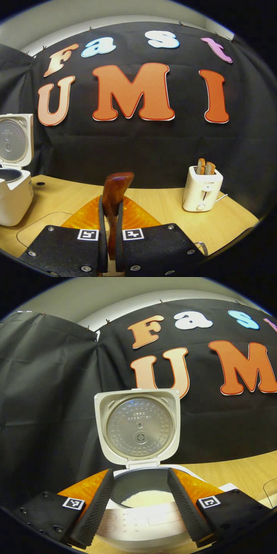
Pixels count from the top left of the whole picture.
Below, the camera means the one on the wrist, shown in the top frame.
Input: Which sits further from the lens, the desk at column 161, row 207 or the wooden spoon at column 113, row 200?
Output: The desk.
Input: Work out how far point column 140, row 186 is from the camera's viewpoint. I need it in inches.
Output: 24.6in.
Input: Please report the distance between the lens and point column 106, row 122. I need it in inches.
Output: 23.1in.
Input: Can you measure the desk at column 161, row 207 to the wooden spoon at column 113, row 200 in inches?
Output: 18.0in.
